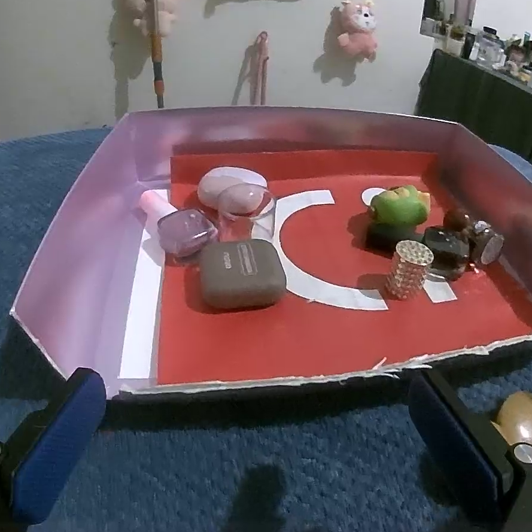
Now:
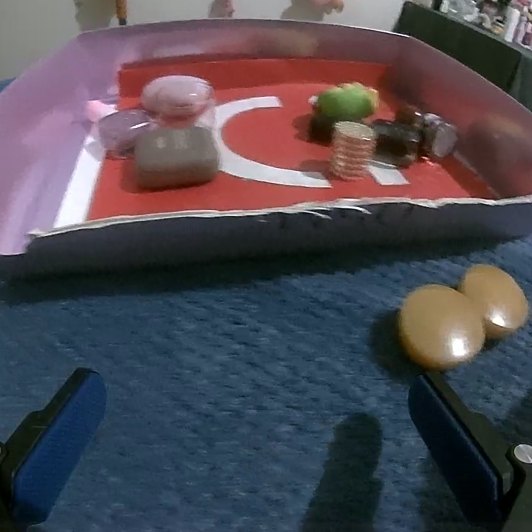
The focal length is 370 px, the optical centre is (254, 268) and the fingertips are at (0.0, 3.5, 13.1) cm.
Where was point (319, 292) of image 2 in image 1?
[379, 427]
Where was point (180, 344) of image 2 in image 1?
[258, 478]
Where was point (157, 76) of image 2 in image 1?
[211, 167]
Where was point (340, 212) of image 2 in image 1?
[408, 371]
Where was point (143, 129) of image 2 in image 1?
[206, 238]
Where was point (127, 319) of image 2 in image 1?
[207, 453]
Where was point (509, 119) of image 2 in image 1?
out of view
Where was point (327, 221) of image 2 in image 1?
[396, 378]
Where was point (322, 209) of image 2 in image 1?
[394, 370]
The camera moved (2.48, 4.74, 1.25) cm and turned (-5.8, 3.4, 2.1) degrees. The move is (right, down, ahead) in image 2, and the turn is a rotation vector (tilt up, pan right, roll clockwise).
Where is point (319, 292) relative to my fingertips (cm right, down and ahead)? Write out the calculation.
In image 1: (379, 427)
Lens distortion: too large to triangulate
Estimated depth ≈ 15.9 cm
Right of the camera = (x − centre x) × depth ÷ focal length = (319 − 254) × 15.9 ÷ 370 = 2.8 cm
Down from the camera = (y − centre y) × depth ÷ focal length = (292 − 268) × 15.9 ÷ 370 = 1.0 cm
From the fingertips = (right, down, depth) − fingertips = (2.8, 1.0, 15.9) − (0.0, 3.5, 13.1) = (2.8, -2.5, 2.8) cm
If I closed now, would that point be between the fingertips? no
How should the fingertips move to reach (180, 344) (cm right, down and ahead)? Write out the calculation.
In image 1: (258, 478)
Lens distortion: too large to triangulate
Estimated depth ≈ 13.8 cm
Right of the camera = (x − centre x) × depth ÷ focal length = (180 − 254) × 13.8 ÷ 370 = -2.8 cm
Down from the camera = (y − centre y) × depth ÷ focal length = (344 − 268) × 13.8 ÷ 370 = 2.8 cm
From the fingertips = (right, down, depth) − fingertips = (-2.8, 2.8, 13.8) − (0.0, 3.5, 13.1) = (-2.8, -0.7, 0.7) cm
If I closed now, would that point be between the fingertips? maybe
